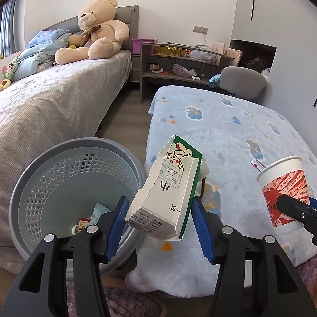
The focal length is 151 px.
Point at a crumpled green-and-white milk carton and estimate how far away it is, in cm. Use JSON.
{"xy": [168, 192], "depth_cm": 10.8}
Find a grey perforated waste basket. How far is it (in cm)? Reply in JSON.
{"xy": [44, 175], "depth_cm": 25.7}
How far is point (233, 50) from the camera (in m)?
1.183
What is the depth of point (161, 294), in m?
0.160
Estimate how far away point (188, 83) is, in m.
1.233
